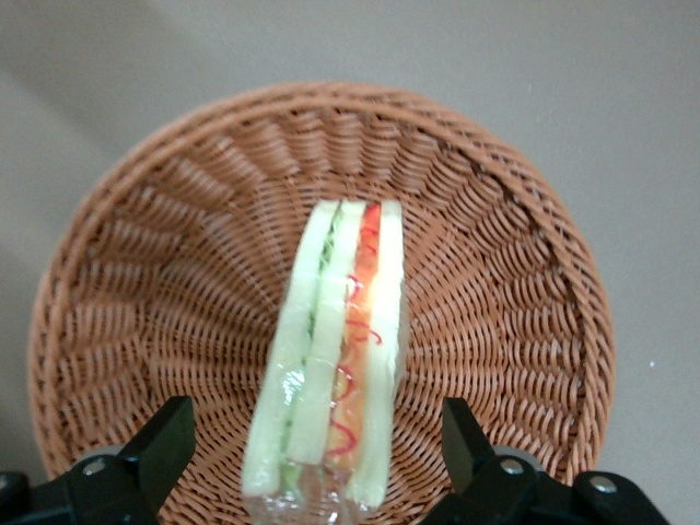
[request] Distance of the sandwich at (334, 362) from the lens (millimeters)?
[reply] 161 millimeters or so.
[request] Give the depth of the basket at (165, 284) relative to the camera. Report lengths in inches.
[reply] Roughly 9.8 inches from the viewpoint.
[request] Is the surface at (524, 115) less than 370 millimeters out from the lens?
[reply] Yes.
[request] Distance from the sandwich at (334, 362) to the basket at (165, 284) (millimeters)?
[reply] The distance is about 137 millimeters.
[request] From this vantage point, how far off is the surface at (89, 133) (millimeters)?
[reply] 252 millimeters.
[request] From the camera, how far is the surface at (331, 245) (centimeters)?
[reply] Close to 20.3 centimeters.
